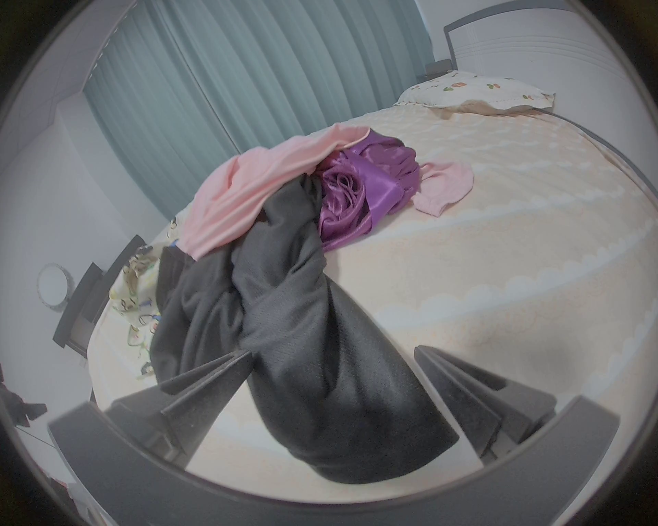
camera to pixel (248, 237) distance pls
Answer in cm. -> 13.9cm
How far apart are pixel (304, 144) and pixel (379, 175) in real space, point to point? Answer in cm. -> 8.0cm
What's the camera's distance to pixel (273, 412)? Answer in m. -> 0.073m
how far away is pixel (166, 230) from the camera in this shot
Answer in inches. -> 31.8in
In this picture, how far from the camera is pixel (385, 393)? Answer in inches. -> 2.7in
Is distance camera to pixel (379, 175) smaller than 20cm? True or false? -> True
